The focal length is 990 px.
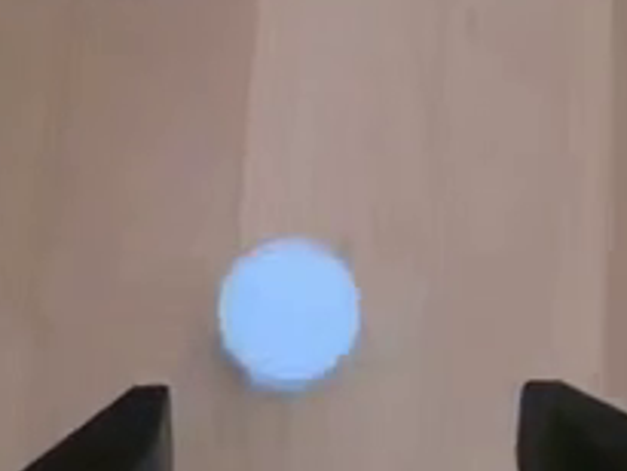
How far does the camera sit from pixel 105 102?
251 mm

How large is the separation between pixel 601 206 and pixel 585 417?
17.4cm

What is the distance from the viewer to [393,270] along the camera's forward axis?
252 mm

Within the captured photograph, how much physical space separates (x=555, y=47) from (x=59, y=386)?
0.16m

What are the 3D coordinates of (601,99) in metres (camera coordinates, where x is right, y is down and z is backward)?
(0.076, -0.036, -0.268)

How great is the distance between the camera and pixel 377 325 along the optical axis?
24.9cm

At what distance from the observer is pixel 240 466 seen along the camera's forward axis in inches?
9.37

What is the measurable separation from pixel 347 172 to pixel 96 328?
0.244 ft

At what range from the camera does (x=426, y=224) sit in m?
0.26

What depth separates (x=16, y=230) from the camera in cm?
24.2

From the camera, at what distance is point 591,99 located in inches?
10.54

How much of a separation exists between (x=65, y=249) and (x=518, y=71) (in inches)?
4.98

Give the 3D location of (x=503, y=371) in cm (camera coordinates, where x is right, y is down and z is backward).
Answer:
(4.7, 3.4, -25.1)

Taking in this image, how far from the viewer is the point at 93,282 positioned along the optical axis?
0.24 m

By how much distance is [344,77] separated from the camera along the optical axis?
10.25 inches

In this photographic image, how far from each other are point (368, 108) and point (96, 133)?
0.230 feet

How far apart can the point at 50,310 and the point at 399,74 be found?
0.11 metres

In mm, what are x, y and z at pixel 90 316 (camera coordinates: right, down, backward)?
(-55, 20, -240)
